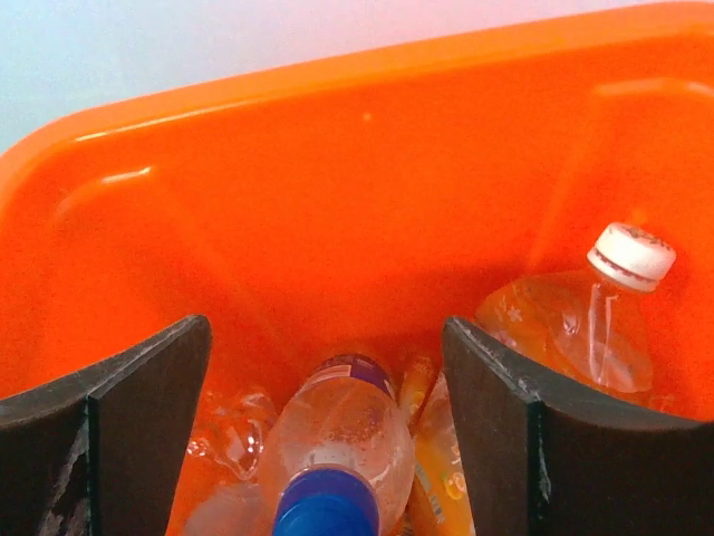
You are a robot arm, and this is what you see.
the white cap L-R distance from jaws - 12.9 centimetres right
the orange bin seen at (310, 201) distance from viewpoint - 22.3 centimetres
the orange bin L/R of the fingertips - Left
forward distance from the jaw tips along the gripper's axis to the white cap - 5.5 centimetres
